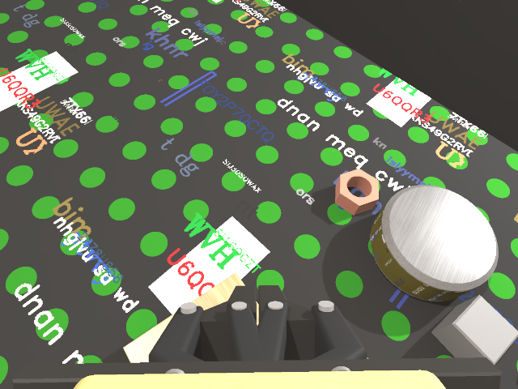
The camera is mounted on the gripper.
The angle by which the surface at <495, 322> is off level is 0°.
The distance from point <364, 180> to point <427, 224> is 6 cm.
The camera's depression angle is 59°.
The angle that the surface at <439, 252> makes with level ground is 0°.
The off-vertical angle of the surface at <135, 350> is 90°.
